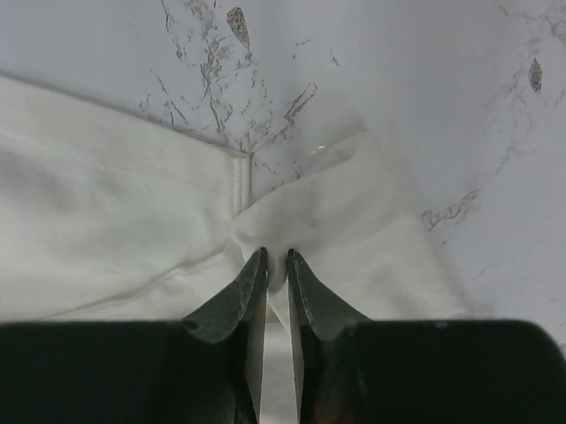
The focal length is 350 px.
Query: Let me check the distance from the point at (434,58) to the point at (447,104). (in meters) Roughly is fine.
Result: 0.02 m
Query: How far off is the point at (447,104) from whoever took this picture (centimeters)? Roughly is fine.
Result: 15 cm
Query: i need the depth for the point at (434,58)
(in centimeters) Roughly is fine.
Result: 14 cm
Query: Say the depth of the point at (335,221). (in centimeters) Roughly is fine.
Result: 16 cm
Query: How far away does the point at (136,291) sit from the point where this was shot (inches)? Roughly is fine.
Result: 7 in
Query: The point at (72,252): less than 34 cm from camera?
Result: yes
